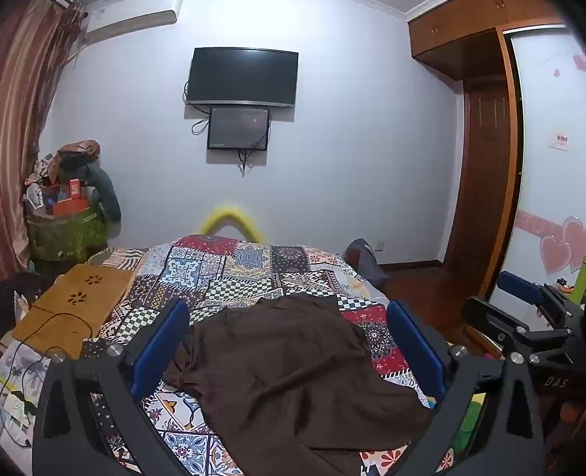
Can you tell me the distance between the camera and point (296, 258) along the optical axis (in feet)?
3.04

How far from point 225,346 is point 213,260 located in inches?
18.37

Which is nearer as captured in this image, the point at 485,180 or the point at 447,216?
the point at 485,180

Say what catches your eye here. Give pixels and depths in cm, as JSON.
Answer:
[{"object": "brown garment", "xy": [287, 377], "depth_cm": 32.4}, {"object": "patchwork bed", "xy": [225, 269], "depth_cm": 79.9}]

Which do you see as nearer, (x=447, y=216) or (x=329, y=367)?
(x=329, y=367)

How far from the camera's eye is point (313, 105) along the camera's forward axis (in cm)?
149.7

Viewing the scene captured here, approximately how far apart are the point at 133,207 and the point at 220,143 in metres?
0.81

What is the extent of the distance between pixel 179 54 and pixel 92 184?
109.8 centimetres

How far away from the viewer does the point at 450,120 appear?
69.06 inches

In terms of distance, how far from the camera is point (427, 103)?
164.9 cm

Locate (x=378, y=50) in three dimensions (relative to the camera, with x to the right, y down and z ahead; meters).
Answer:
(0.725, -1.548, 1.407)

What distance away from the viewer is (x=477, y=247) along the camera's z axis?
1.69 m

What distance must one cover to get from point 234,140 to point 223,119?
0.16 m

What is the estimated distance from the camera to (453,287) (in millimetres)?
1846

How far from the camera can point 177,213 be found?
1.54 metres

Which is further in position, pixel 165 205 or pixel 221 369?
pixel 165 205

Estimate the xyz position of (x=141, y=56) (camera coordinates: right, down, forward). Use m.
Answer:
(-1.112, -1.331, 1.078)

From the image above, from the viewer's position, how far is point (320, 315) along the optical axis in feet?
1.64
